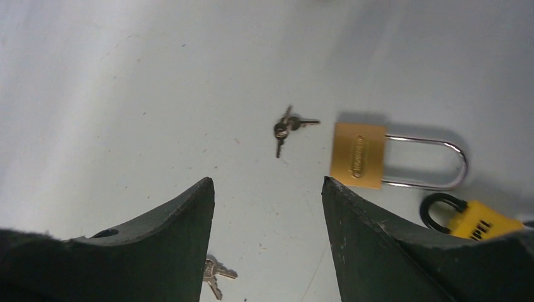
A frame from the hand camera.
To push the yellow padlock at pixel (482, 220) away from the brass padlock at pixel (359, 155), should I put my hand on the right or left side of the yellow padlock at pixel (482, 220), as seen from the camera?
=> left
Exchanging the yellow padlock at pixel (482, 220) with the brass padlock at pixel (359, 155), does the yellow padlock at pixel (482, 220) travel toward the image's left or right side?
=> left
Suppose the photo is turned upside down. Does the brass padlock at pixel (359, 155) end up nearer the top than the yellow padlock at pixel (482, 220)?
=> no
